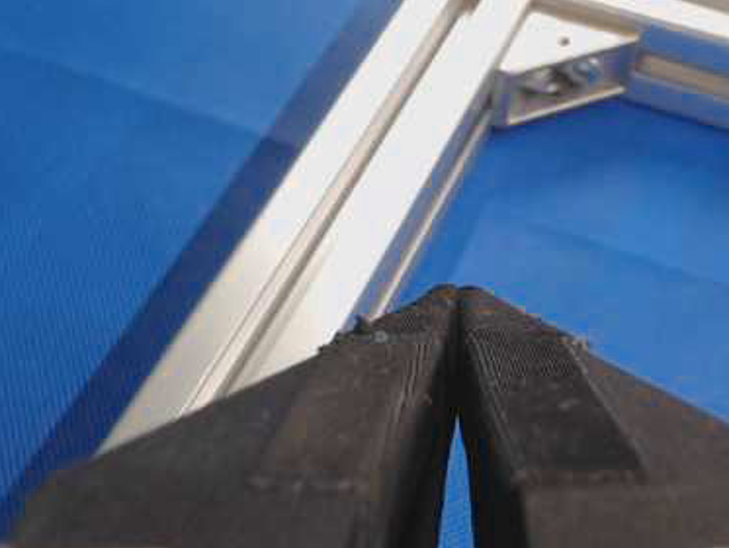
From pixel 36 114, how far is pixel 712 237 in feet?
0.58

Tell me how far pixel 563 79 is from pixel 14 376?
0.15 meters

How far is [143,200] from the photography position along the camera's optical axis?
0.31m

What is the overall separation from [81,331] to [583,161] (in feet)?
0.44

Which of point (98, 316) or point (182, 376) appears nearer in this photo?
point (182, 376)

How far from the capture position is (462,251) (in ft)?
0.98

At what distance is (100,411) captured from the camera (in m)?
0.27

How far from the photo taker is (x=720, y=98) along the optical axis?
324 millimetres

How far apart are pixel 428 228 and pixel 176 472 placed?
0.22 m

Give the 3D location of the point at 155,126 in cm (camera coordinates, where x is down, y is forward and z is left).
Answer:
(-3.8, 32.6, 5.4)

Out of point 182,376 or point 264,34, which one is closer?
point 182,376

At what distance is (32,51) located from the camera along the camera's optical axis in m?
0.34

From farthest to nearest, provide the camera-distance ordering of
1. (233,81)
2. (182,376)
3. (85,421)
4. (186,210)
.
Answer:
1. (233,81)
2. (186,210)
3. (85,421)
4. (182,376)

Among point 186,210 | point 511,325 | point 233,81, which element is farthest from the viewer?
point 233,81

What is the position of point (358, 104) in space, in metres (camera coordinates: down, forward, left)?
(-0.040, 0.294, 0.001)

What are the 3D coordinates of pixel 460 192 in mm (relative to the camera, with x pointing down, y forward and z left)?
(-20, 312, -24)

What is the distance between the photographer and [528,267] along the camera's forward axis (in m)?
0.30

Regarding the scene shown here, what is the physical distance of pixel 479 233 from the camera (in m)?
0.30

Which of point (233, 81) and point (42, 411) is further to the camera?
point (233, 81)

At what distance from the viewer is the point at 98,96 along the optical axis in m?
0.33

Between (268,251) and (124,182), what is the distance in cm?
6.8

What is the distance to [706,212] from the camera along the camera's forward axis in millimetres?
310

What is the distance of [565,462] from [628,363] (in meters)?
0.20
